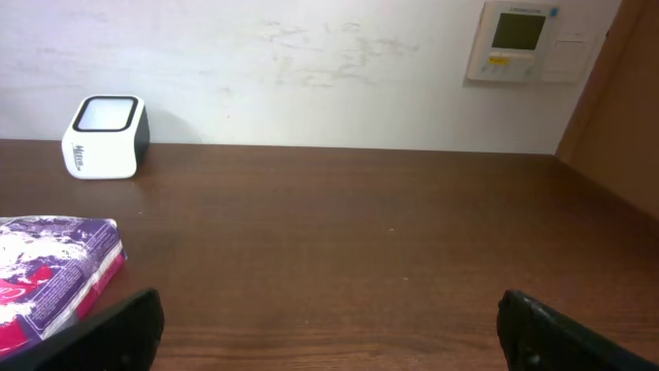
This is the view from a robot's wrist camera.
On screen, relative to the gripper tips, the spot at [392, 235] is higher.
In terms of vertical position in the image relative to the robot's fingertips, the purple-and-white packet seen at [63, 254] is further up.
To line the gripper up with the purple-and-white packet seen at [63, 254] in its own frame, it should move 20.3 centimetres to the left and 8.3 centimetres down.
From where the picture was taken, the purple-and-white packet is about 25.4 centimetres away.
